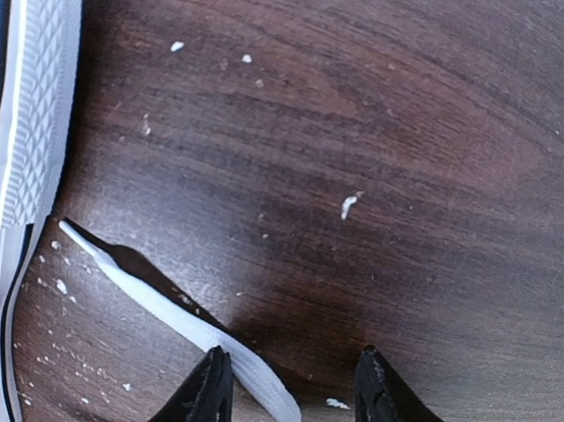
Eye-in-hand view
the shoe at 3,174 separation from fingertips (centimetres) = 9.8
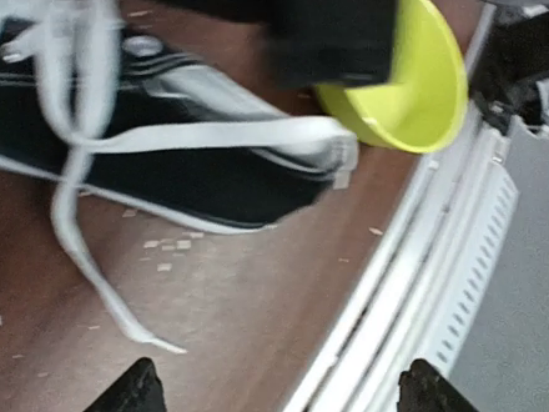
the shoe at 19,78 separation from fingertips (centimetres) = 14.3
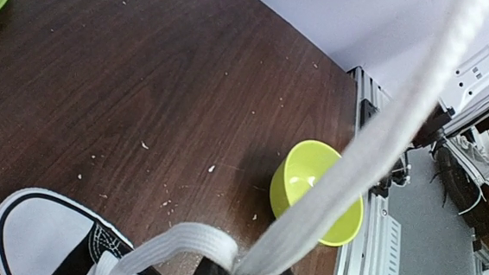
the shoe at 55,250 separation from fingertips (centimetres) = 12.3
